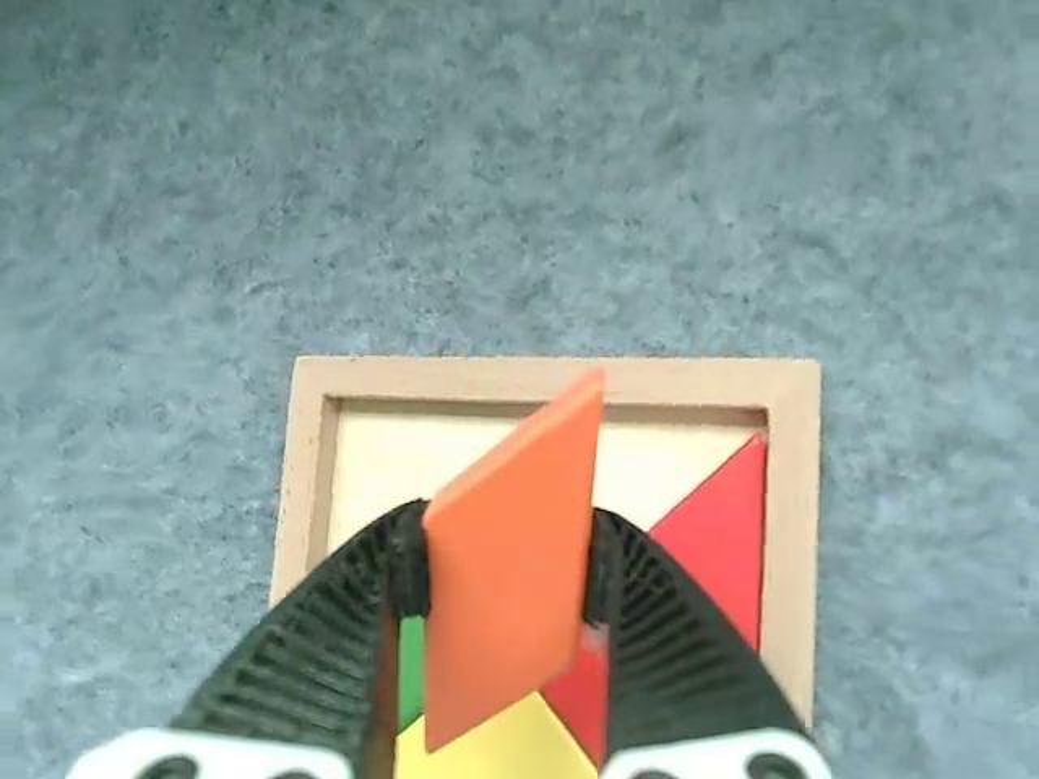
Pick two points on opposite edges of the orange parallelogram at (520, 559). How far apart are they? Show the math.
Real size ≈ 2.5 cm
Edge pixels: (427, 552), (587, 565)
Size in pixels = √((587 - 427)² + (565 - 552)²) = 161 px
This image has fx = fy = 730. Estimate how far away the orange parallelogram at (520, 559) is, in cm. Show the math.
Depth = focal length × real size / size in pixels = 730 × 2.5 / 161 = 11.3 cm
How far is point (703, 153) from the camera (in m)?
0.17
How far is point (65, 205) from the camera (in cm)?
22.1
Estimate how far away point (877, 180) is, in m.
0.15
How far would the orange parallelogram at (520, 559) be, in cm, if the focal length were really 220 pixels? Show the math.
Depth = focal length × real size / size in pixels = 220 × 2.5 / 161 = 3.4 cm
